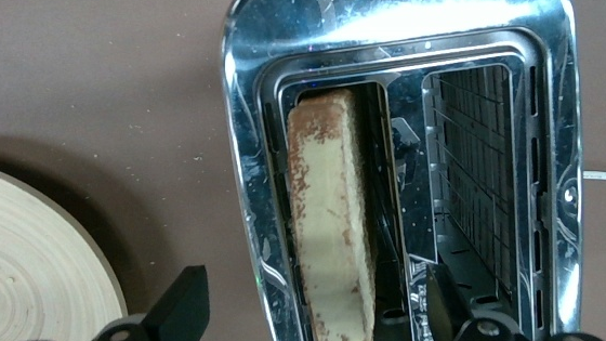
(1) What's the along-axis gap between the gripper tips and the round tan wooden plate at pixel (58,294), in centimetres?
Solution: Roughly 19 centimetres.
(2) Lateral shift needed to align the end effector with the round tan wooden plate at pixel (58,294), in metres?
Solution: For the round tan wooden plate at pixel (58,294): 0.24 metres to the left.
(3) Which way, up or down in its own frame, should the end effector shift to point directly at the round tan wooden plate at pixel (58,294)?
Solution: To aim directly at the round tan wooden plate at pixel (58,294), the end effector must shift, in its own frame, down.
